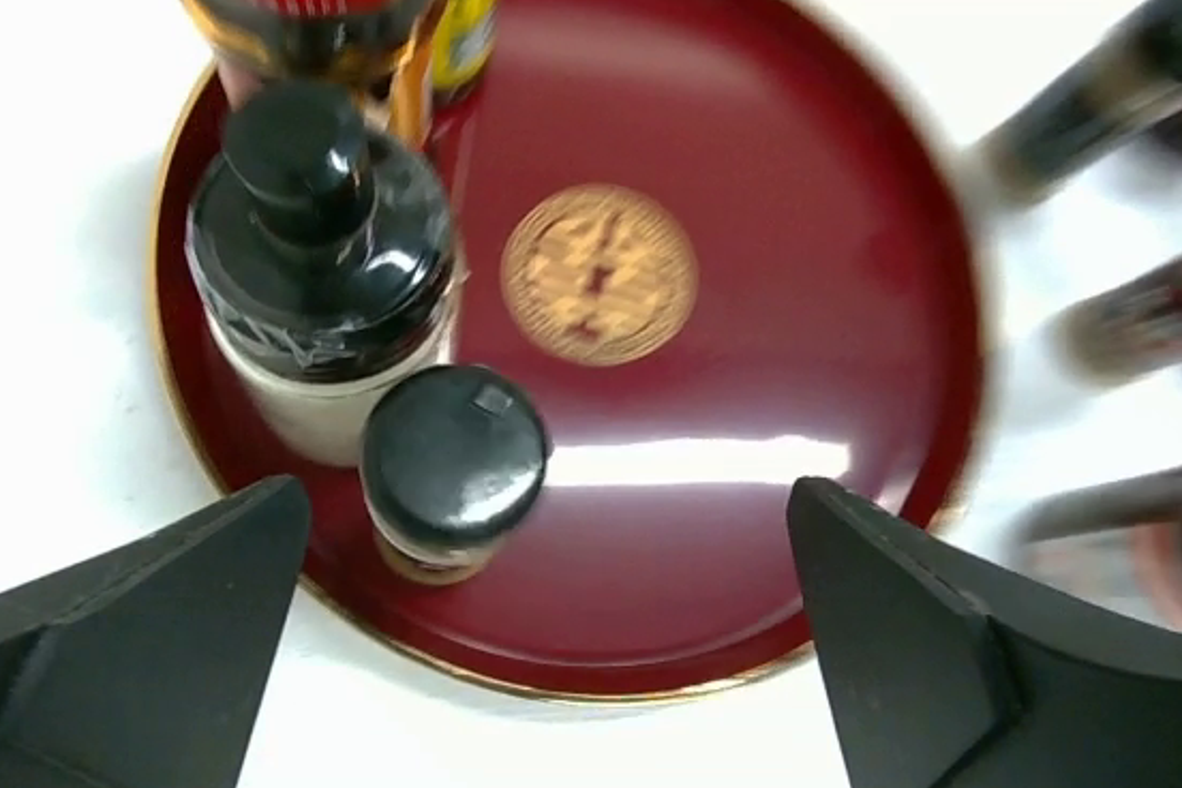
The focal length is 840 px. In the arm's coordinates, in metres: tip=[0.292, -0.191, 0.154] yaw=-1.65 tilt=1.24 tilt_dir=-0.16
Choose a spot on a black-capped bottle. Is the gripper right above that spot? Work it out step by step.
Black-capped bottle: pixel (455, 440)
Spot straight below the gripper: (513, 531)
Error right in the image ≈ -0.013 m
Error up in the image ≈ 0.018 m
Image right, in the arm's axes = (cos(yaw), sin(yaw)) = (cos(-1.65), sin(-1.65)) = (-0.079, -0.997)
Image up, in the arm's axes = (-sin(yaw), cos(yaw)) = (0.997, -0.079)
Move = error right × image right + error up × image up = -0.013 × (-0.079, -0.997) + 0.018 × (0.997, -0.079) = (0.019, 0.012) m
Goal = tip + move = (0.292, -0.191) + (0.019, 0.012) = (0.311, -0.179) m
Length of the move = √(0.019² + 0.012²) = 0.022 m
Lined up (within 0.02 m)? 0.022 ≥ 0.02, so no
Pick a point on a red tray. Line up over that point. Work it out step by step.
Red tray: pixel (780, 328)
Spot straight below the gripper: (513, 531)
Error right in the image ≈ 0.117 m
Error up in the image ≈ 0.101 m
Image right, in the arm's axes = (cos(yaw), sin(yaw)) = (cos(-1.65), sin(-1.65)) = (-0.079, -0.997)
Image up, in the arm's axes = (-sin(yaw), cos(yaw)) = (0.997, -0.079)
Move = error right × image right + error up × image up = 0.117 × (-0.079, -0.997) + 0.101 × (0.997, -0.079) = (0.091, -0.125) m
Goal = tip + move = (0.292, -0.191) + (0.091, -0.125) = (0.383, -0.316) m
Length of the move = √(0.091² + (-0.125)²) = 0.155 m
Lined up to begin with (within 0.02 m)? 0.155 ≥ 0.02, so no
